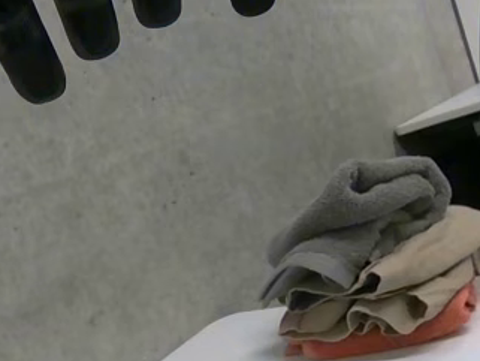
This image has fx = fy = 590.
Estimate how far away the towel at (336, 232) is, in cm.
66.3
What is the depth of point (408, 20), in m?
2.08
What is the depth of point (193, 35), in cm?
110.9
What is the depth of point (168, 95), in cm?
102.2
